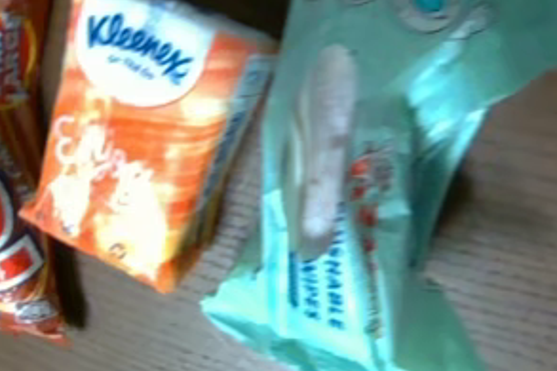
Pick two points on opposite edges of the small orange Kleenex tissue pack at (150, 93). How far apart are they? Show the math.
Real size ≈ 7.2 cm
Edges: (91, 253), (184, 3)
Size in pixels = √((184 - 91)² + (253 - 3)²) = 267 px
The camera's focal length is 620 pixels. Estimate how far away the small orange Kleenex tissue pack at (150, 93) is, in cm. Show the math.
Depth = focal length × real size / size in pixels = 620 × 7.2 / 267 = 16.7 cm
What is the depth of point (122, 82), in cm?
15.4
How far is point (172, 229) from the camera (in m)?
0.161
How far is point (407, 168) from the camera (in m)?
0.136
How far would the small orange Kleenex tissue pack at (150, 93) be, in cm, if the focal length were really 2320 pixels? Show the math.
Depth = focal length × real size / size in pixels = 2320 × 7.2 / 267 = 62.6 cm
